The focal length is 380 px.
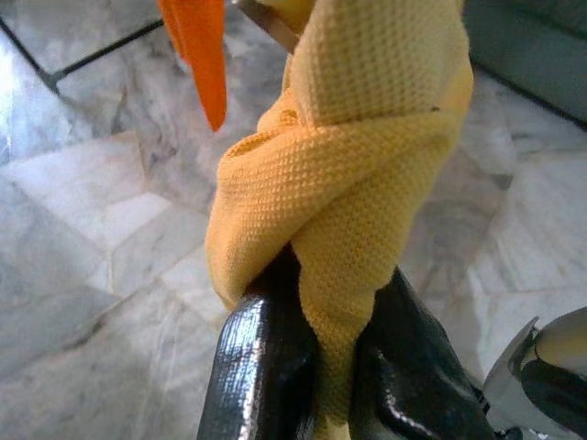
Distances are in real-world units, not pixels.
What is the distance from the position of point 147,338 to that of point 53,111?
70.3 cm

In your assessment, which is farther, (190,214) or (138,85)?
(138,85)

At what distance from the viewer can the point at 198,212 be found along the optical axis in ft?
2.819

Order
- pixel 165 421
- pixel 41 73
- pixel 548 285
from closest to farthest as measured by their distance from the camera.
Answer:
pixel 165 421 → pixel 548 285 → pixel 41 73

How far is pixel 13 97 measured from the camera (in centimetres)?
102.6

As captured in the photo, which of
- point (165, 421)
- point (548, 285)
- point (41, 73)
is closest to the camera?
point (165, 421)

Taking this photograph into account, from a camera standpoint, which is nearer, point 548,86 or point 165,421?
point 165,421

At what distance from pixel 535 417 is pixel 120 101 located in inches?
43.76

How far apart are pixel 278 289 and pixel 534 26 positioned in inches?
42.32

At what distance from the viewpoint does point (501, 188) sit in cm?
90.5

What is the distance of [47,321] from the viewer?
2.437 ft

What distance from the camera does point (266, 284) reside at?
0.064 m

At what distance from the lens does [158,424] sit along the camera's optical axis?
647 millimetres

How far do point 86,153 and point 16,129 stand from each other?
0.715ft

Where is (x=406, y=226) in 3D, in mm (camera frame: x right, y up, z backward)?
(17, -1, -58)

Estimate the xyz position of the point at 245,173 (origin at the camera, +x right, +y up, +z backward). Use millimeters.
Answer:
(-9, 8, -66)

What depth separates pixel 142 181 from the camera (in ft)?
2.943

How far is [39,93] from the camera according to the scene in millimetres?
1035

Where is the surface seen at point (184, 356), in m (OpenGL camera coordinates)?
(-0.213, -0.261, -0.706)

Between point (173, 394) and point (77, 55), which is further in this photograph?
point (77, 55)

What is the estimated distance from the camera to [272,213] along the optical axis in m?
0.060

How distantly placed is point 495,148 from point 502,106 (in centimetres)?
15.8

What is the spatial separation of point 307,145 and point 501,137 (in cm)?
108.6
